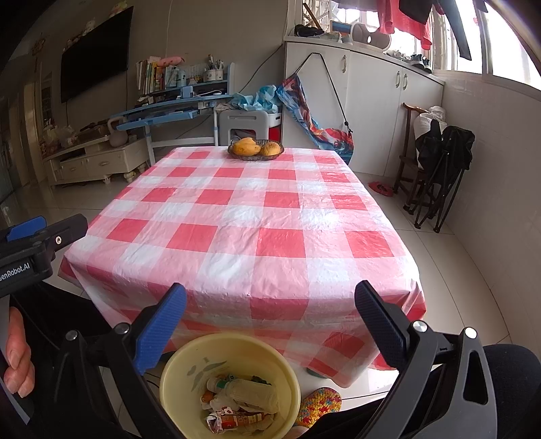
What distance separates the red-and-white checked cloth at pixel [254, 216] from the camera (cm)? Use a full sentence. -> The depth of the red-and-white checked cloth at pixel [254, 216] is 29 centimeters.
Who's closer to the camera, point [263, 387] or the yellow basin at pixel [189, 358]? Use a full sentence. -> Of point [263, 387] and the yellow basin at pixel [189, 358], the shallower in depth is the yellow basin at pixel [189, 358].
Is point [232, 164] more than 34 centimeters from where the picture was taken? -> Yes.
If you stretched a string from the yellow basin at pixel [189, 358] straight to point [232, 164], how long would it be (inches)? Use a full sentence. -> In the real scene, the yellow basin at pixel [189, 358] and point [232, 164] are separated by 16 inches, point to point.
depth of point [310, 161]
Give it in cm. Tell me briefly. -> Point [310, 161] is at a depth of 48 centimeters.
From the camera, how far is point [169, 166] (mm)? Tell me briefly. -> Point [169, 166] is at a depth of 444 millimeters.
